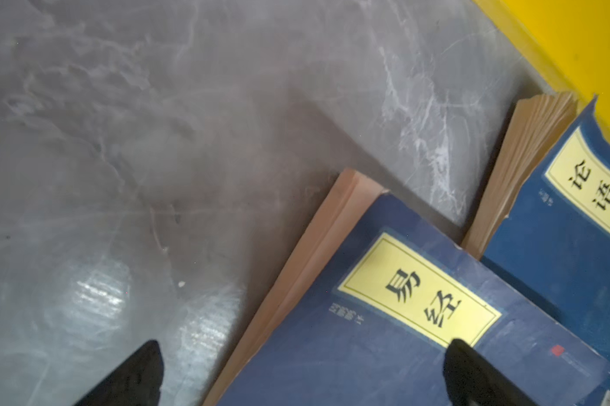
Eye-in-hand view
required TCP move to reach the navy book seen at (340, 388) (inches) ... right by 1 / down by 2 / forward by 1
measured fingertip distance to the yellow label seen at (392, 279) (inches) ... 2
